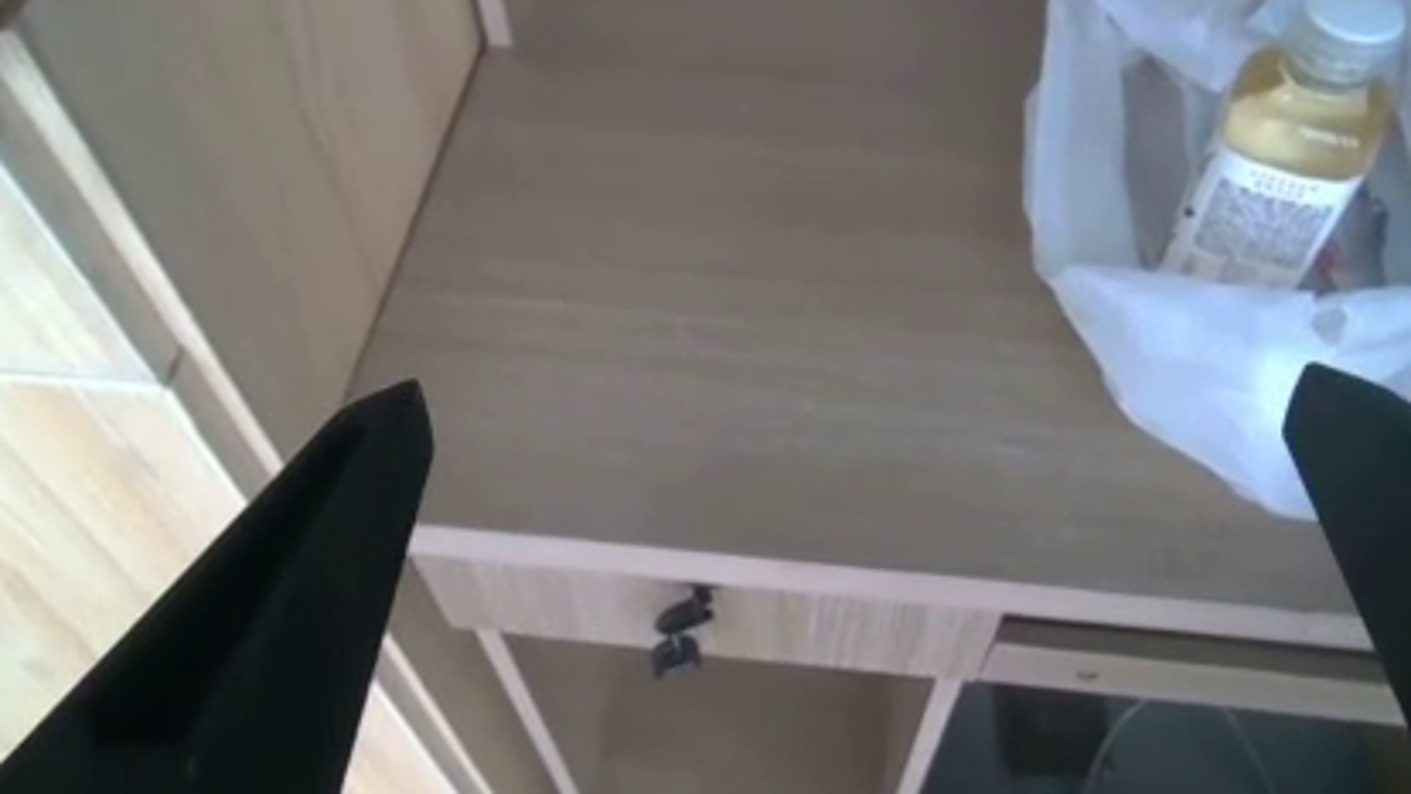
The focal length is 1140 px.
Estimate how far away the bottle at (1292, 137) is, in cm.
44.3
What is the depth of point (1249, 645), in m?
0.578
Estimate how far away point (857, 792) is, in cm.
106.7
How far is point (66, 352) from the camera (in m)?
0.392
